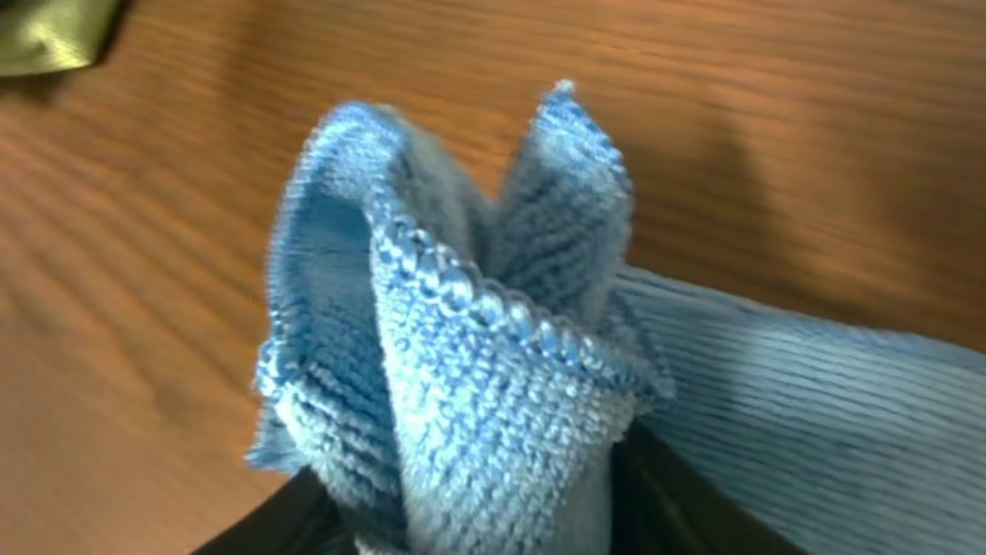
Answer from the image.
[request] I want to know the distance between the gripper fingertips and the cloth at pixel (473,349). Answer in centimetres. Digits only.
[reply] 3.8
